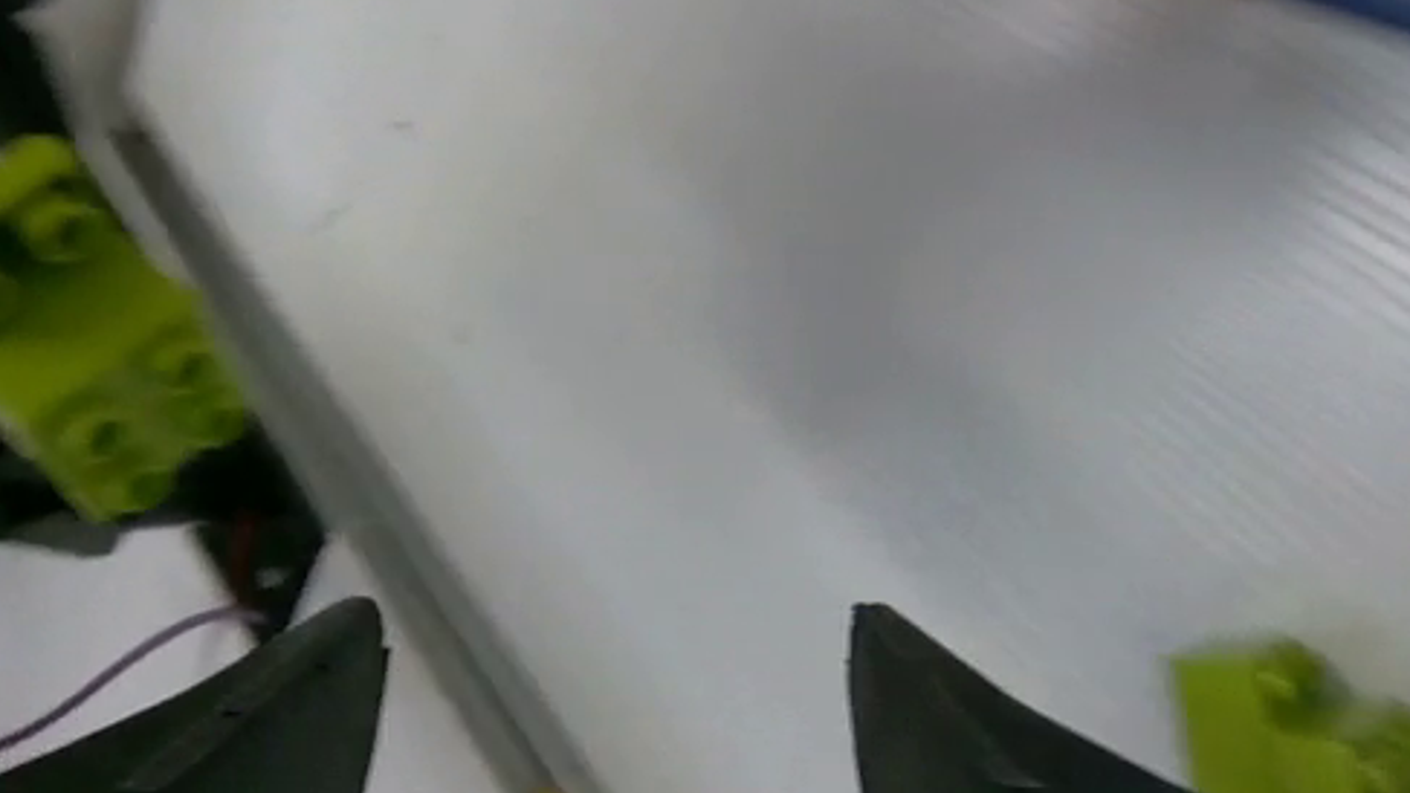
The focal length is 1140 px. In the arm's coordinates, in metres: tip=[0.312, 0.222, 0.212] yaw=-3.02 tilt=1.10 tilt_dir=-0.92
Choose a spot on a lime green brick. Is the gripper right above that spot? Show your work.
Lime green brick: pixel (15, 276)
Going straight down, the gripper lands at: (1175, 558)
Gap right in the image ≈ -0.068 m
Gap up in the image ≈ 0.048 m
Image right, in the arm's axes = (cos(yaw), sin(yaw)) = (cos(-3.02), sin(-3.02)) = (-0.993, -0.121)
Image up, in the arm's axes = (-sin(yaw), cos(yaw)) = (0.121, -0.993)
Move = gap right × image right + gap up × image up = -0.068 × (-0.993, -0.121) + 0.048 × (0.121, -0.993) = (0.073, -0.039) m
Goal = tip + move = (0.312, 0.222) + (0.073, -0.039) = (0.385, 0.183) m
Length of the move = √(0.073² + (-0.039)²) = 0.083 m
Lined up (within 0.02 m)? 0.083 ≥ 0.02, so no
